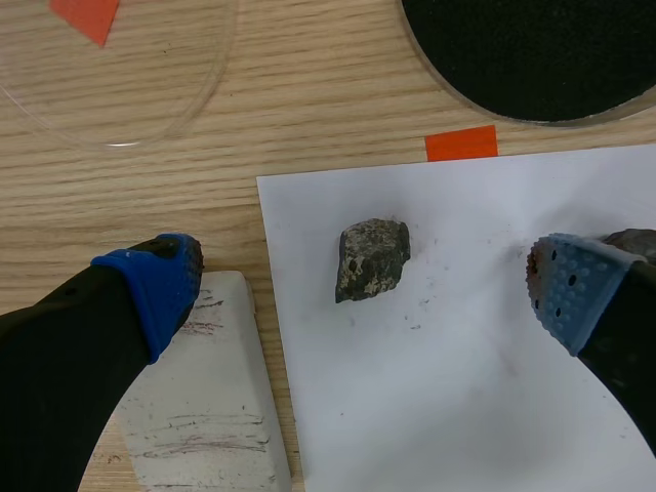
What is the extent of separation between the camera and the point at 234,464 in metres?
0.154

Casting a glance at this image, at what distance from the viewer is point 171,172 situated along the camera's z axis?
0.133m

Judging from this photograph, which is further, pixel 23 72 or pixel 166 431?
pixel 166 431

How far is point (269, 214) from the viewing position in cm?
13.3

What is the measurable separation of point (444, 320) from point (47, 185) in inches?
5.77

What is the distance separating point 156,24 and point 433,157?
3.61 inches

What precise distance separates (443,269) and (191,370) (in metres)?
0.094

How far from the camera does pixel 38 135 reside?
0.444 feet

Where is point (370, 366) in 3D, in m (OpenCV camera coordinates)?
(0.014, 0.041, 0.147)

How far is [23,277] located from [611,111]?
208mm

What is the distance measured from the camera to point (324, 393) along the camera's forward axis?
153 millimetres

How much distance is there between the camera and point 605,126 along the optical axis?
11.2cm

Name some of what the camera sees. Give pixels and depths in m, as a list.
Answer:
- darker mineral [638,242]: 0.104 m
- small grey-brown mineral [371,258]: 0.110 m
- white paper [461,410]: 0.148 m

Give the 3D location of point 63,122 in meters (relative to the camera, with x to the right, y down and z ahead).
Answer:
(-0.089, -0.044, 0.132)

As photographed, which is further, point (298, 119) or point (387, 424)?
point (387, 424)

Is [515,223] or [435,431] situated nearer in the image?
[515,223]

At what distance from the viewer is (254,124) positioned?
125mm

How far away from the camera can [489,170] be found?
0.120m
